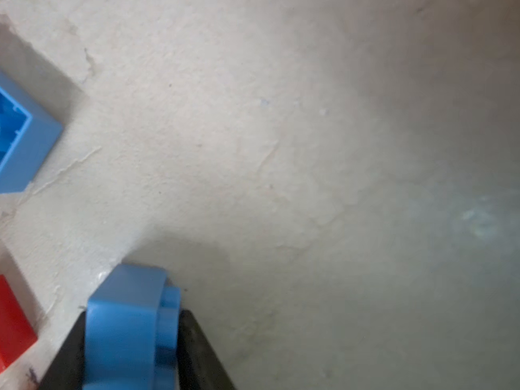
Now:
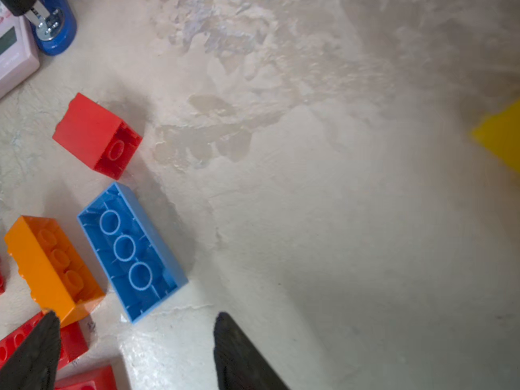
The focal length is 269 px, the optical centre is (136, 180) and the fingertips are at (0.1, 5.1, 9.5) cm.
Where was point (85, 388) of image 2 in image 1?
out of view
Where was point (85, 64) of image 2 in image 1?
out of view
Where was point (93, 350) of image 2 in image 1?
out of view
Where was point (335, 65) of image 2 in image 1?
out of view
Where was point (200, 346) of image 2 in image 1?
[97, 203]
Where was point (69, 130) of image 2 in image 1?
out of view
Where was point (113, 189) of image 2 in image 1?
out of view
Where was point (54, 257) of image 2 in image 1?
out of view
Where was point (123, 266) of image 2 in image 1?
out of view
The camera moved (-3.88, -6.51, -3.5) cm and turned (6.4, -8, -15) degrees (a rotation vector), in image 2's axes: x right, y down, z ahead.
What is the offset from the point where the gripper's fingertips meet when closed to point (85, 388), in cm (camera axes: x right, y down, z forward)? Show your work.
In image 1: out of view, so can't triangulate
Depth ≈ 14.5 cm
Right of the camera ≈ -2.7 cm
Down from the camera ≈ 10.5 cm
Offset = (right, down, depth) - fingertips = (-2.7, 10.5, 14.5) - (0.1, 5.1, 9.5) = (-2.8, 5.4, 5.0) cm
If I closed now, would that point be between the fingertips? no
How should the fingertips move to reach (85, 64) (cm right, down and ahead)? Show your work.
In image 1: out of view, so can't triangulate
Depth ≈ 21.3 cm
Right of the camera ≈ -4.1 cm
Down from the camera ≈ -8.6 cm
Offset = (right, down, depth) - fingertips = (-4.1, -8.6, 21.3) - (0.1, 5.1, 9.5) = (-4.2, -13.7, 11.8) cm
If I closed now, would that point be between the fingertips? no
